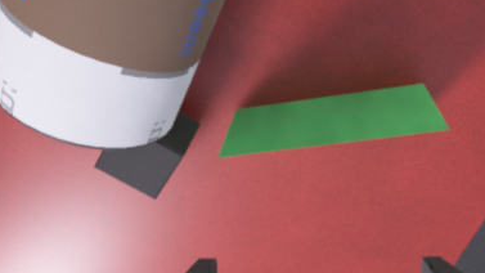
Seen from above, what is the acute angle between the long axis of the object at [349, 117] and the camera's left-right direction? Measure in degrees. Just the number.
13
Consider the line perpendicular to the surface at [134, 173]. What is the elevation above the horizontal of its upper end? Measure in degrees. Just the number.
90
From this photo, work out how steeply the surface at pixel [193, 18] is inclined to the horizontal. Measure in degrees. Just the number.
60
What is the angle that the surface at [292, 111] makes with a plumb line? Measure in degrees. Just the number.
0
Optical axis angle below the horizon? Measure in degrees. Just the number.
59
